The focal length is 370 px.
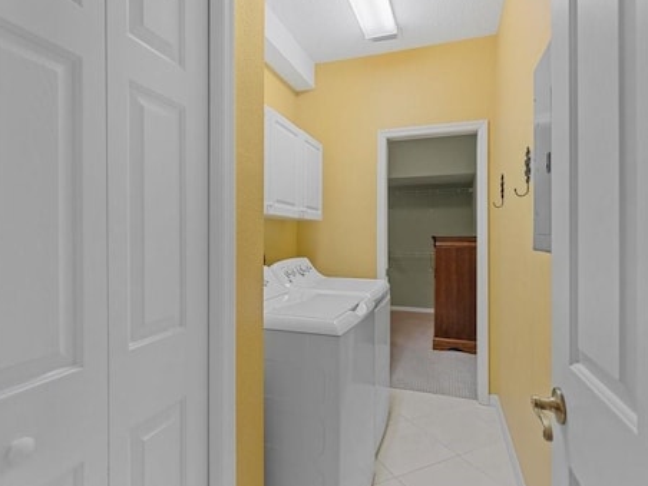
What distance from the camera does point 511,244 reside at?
210cm

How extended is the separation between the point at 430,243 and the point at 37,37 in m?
6.22

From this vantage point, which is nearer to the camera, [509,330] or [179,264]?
[179,264]

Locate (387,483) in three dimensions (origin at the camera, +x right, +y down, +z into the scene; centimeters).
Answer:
(33, 124, 194)

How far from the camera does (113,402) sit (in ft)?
2.70

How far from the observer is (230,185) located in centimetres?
114

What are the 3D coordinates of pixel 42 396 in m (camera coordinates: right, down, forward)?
(-0.50, 0.27, 0.67)

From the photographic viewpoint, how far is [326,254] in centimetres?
328

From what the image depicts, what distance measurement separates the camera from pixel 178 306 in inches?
40.3

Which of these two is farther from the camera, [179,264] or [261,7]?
[261,7]

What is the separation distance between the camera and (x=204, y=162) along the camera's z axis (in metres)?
1.11

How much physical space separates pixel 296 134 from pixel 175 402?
211 centimetres

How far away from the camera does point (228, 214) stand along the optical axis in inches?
44.7

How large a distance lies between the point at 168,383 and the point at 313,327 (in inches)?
25.5

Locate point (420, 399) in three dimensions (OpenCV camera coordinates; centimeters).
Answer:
(74, 120, 287)

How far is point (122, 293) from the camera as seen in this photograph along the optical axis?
841 mm

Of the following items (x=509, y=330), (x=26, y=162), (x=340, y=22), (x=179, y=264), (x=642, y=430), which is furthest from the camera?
(x=340, y=22)

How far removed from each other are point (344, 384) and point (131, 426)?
0.85 metres

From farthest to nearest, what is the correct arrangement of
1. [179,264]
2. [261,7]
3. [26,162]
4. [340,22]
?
[340,22], [261,7], [179,264], [26,162]

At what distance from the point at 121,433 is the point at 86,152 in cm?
62

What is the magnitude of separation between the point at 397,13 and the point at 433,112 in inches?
31.1

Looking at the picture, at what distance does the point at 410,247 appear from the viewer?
6.56m
